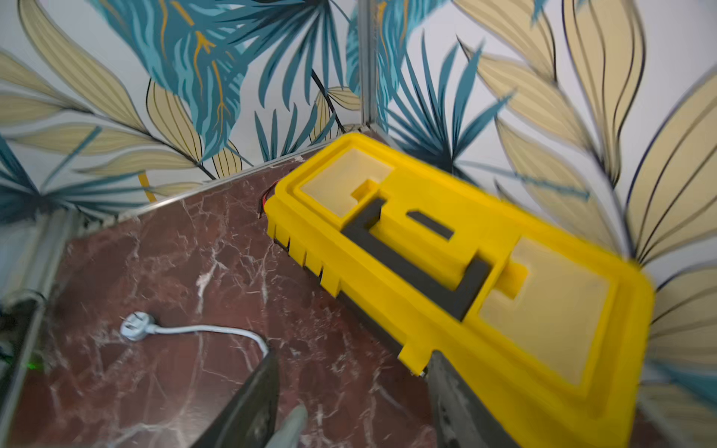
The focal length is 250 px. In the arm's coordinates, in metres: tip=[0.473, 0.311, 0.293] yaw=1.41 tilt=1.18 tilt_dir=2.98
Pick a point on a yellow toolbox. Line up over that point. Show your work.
Yellow toolbox: at (476, 283)
Where the gripper would land: (350, 427)
Gap right in the picture ≈ 0.107 m
Gap up in the picture ≈ 0.081 m
Picture right, in the arm's axes = (cos(yaw), sin(yaw)) = (cos(1.41), sin(1.41)) = (0.160, 0.987)
Picture up, in the arm's axes = (-sin(yaw), cos(yaw)) = (-0.987, 0.160)
Move = gap right × picture right + gap up × picture up = 0.107 × (0.160, 0.987) + 0.081 × (-0.987, 0.160) = (-0.063, 0.119) m
Goal = tip + move = (0.473, 0.311) + (-0.063, 0.119) = (0.410, 0.430) m
Length of the move = √((-0.063)² + 0.119²) = 0.135 m
Lined up already (within 0.02 m)? 0.135 ≥ 0.02, so no
